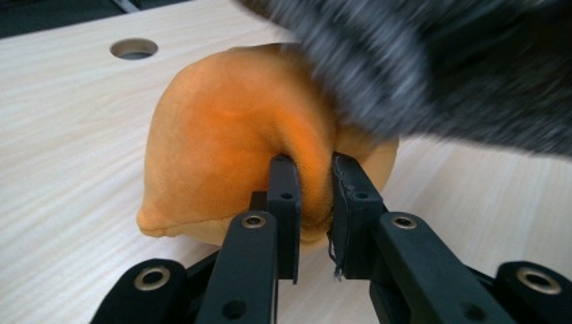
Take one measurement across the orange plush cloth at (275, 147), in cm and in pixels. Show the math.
Actual size ≈ 11.1 cm
Opposite edges: (149, 131), (392, 163)
Size in the image = √((392 - 149)² + (163 - 131)²) = 245 px
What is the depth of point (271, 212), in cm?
7.8
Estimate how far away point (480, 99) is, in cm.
10.8
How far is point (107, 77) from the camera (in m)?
0.287
